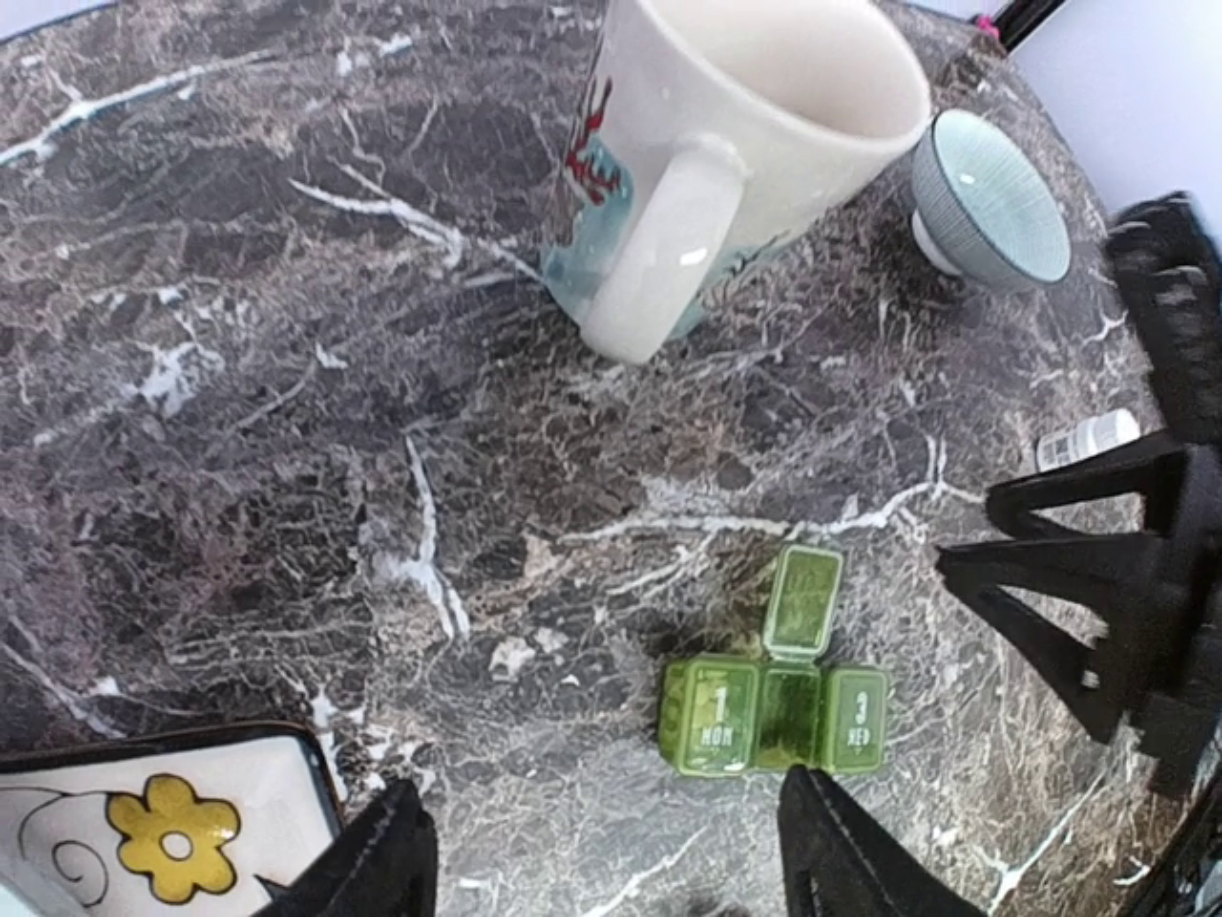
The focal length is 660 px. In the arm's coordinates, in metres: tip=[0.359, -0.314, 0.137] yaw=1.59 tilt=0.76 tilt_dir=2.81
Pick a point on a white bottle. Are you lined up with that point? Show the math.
White bottle: pixel (1104, 430)
Where the gripper would land, going straight down: (495, 725)
Offset right in the image ≈ 0.301 m
Offset up in the image ≈ 0.114 m
Image right, in the arm's axes = (cos(yaw), sin(yaw)) = (cos(1.59), sin(1.59)) = (-0.019, 1.000)
Image up, in the arm's axes = (-sin(yaw), cos(yaw)) = (-1.000, -0.019)
Move = offset right * image right + offset up * image up = 0.301 * (-0.019, 1.000) + 0.114 * (-1.000, -0.019) = (-0.120, 0.299) m
Goal = tip + move = (0.359, -0.314) + (-0.120, 0.299) = (0.239, -0.015) m
Distance to move = sqrt((-0.120)^2 + 0.299^2) = 0.322 m
Lined up (within 0.02 m)? 0.322 >= 0.02, so no
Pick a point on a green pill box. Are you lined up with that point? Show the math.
Green pill box: pixel (804, 587)
Where the gripper would land, going straight down: (495, 725)
Offset right in the image ≈ 0.107 m
Offset up in the image ≈ 0.045 m
Image right, in the arm's axes = (cos(yaw), sin(yaw)) = (cos(1.59), sin(1.59)) = (-0.019, 1.000)
Image up, in the arm's axes = (-sin(yaw), cos(yaw)) = (-1.000, -0.019)
Move = offset right * image right + offset up * image up = 0.107 * (-0.019, 1.000) + 0.045 * (-1.000, -0.019) = (-0.047, 0.106) m
Goal = tip + move = (0.359, -0.314) + (-0.047, 0.106) = (0.312, -0.208) m
Distance to move = sqrt((-0.047)^2 + 0.106^2) = 0.116 m
Lined up (within 0.02 m)? 0.116 >= 0.02, so no
